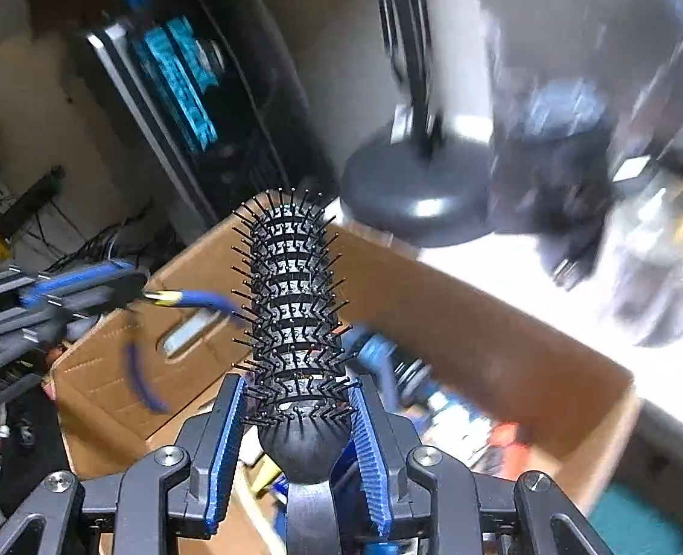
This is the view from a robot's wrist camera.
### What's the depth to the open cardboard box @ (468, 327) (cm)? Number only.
23.5

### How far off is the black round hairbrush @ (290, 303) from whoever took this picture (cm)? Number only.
12.7

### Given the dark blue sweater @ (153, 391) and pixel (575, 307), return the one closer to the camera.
no dark blue sweater visible

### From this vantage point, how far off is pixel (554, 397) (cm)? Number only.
20.2

